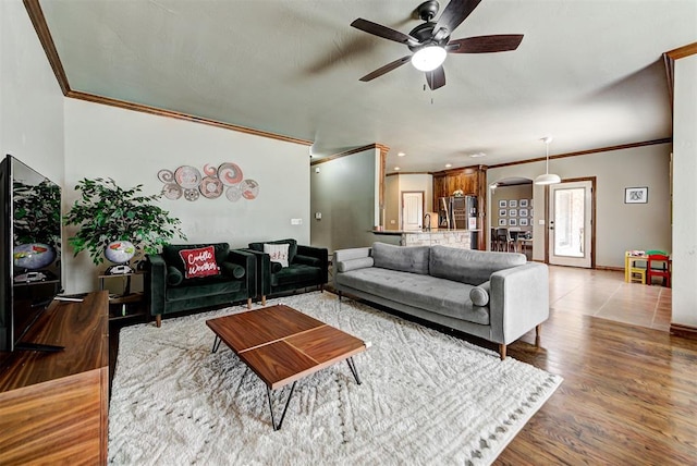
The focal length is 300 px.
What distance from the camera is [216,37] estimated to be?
2.42 m

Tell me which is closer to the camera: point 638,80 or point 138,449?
point 138,449

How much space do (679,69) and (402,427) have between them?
3872 millimetres

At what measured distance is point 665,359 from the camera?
2.33 meters

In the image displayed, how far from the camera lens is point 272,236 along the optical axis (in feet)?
16.7

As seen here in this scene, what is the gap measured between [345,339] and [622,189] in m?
7.17

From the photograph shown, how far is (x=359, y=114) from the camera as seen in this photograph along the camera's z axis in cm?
414

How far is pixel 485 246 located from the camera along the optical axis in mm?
8109

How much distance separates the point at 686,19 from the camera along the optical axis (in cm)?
222

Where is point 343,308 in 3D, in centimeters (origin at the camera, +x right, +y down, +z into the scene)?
(-6, 93, 364)

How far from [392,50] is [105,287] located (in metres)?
4.23

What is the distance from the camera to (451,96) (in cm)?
355

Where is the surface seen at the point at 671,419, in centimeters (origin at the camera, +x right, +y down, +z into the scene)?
(180, 104, 165)

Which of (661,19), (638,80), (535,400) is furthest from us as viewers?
(638,80)

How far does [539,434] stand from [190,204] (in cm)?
449

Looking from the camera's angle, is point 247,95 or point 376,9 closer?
point 376,9

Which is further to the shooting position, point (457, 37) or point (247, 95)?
point (247, 95)

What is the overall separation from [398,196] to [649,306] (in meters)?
6.19

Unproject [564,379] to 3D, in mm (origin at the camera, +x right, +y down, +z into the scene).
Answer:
(1512, 1024, 2064)

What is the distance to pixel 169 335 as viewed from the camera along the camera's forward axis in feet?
9.19

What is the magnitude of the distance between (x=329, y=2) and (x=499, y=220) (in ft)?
35.4

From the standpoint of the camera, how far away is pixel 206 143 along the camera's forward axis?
4352 mm

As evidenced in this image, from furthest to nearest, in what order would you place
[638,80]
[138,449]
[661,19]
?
[638,80], [661,19], [138,449]
